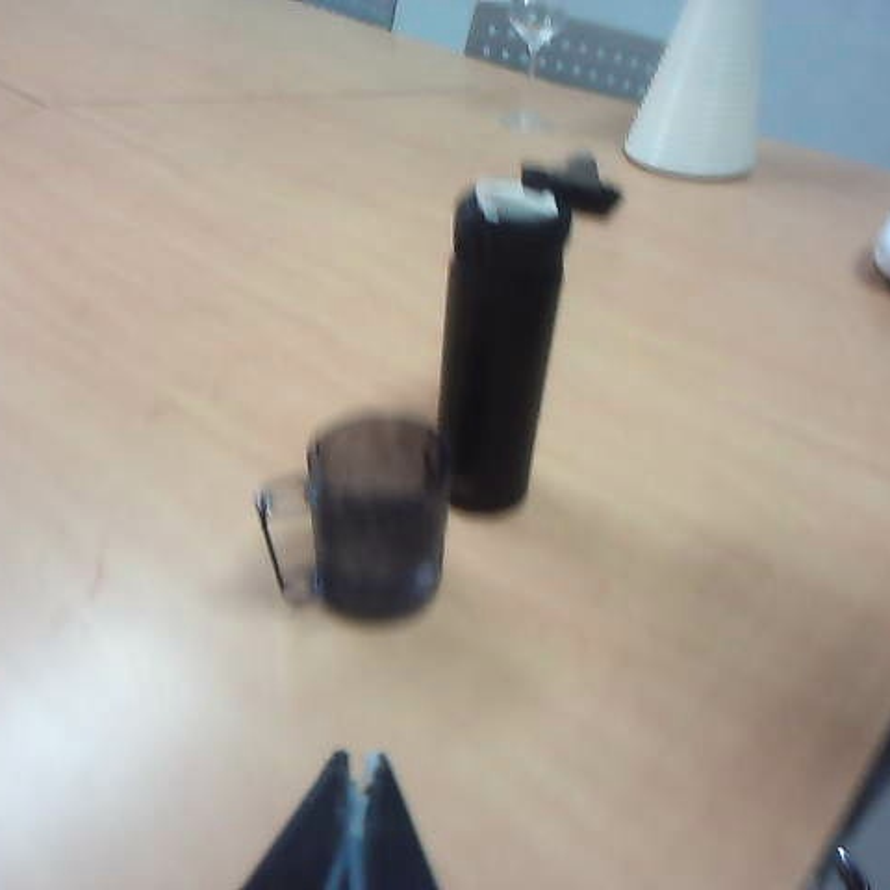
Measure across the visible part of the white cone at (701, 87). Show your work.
Real size ≈ 12.8 cm
Endpoints: (649, 85), (758, 91)
Apparent size = √((758 - 649)² + (91 - 85)²) = 109 px
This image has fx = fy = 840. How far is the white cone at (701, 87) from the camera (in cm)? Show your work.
Depth = focal length · real size / apparent size = 840 · 12.8 / 109 = 98.6 cm
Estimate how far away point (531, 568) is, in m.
0.51
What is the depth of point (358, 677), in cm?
43.8
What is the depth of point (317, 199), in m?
0.94
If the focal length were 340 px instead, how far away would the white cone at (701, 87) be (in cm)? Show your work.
Depth = focal length · real size / apparent size = 340 · 12.8 / 109 = 39.9 cm
